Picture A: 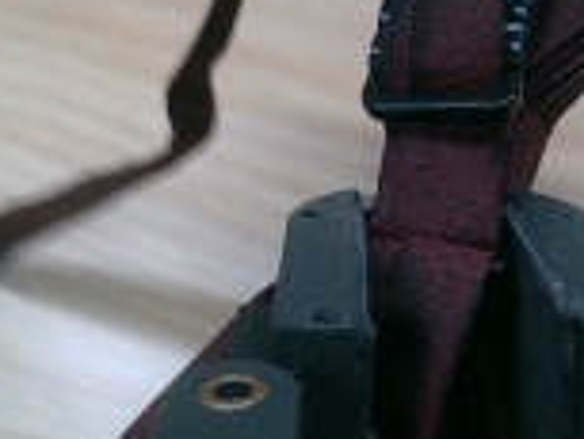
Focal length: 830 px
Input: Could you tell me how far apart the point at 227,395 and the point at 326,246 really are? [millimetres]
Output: 24mm.
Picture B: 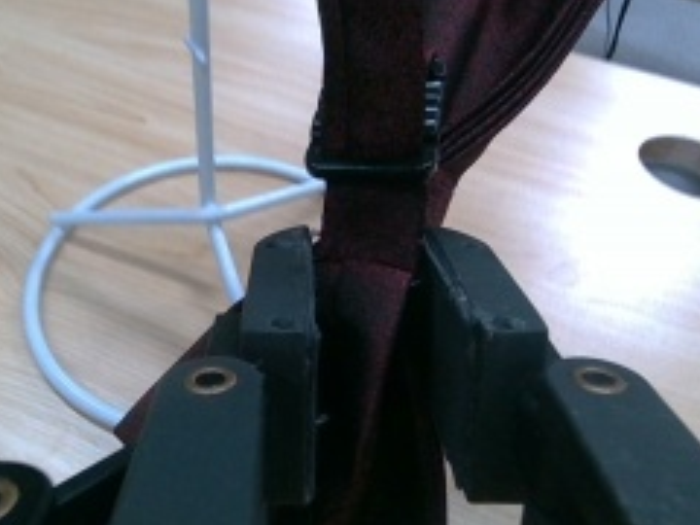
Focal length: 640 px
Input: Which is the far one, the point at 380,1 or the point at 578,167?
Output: The point at 578,167.
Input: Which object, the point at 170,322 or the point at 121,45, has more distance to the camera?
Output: The point at 121,45.
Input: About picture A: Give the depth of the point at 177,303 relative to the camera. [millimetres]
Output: 164mm.
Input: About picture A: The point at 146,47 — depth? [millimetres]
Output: 206mm.
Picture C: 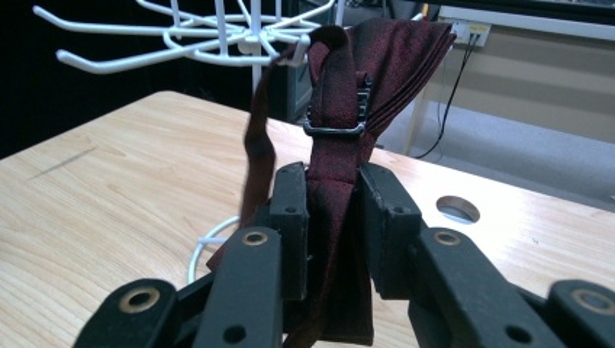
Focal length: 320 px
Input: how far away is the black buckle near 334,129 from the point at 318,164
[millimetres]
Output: 12mm.
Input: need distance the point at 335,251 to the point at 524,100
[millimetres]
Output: 1541mm.
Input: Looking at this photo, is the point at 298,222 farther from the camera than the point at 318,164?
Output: No.
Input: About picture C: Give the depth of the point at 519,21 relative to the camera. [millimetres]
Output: 1075mm.
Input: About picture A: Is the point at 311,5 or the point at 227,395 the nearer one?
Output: The point at 227,395.
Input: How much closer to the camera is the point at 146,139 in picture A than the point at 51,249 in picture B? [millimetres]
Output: 44mm.
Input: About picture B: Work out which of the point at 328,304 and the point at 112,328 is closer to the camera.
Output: The point at 328,304.
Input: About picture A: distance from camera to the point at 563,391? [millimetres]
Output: 73mm.
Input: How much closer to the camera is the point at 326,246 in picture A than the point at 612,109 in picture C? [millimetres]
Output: 1118mm.
